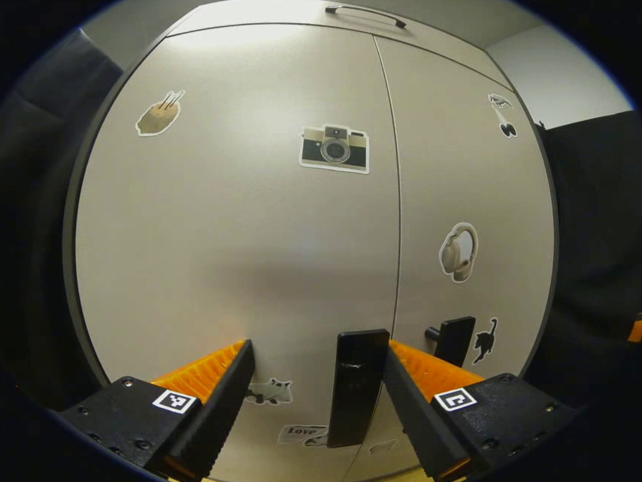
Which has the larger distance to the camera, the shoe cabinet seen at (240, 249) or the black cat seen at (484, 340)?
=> The black cat
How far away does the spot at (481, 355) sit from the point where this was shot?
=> About 18.6 cm
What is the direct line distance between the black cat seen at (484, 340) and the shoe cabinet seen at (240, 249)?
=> About 25.4 cm
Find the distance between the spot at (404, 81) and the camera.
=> About 17.9 cm
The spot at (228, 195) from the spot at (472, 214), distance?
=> About 20.3 cm
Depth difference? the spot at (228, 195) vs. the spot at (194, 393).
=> About 7.5 cm
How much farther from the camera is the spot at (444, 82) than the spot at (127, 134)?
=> About 5.4 cm
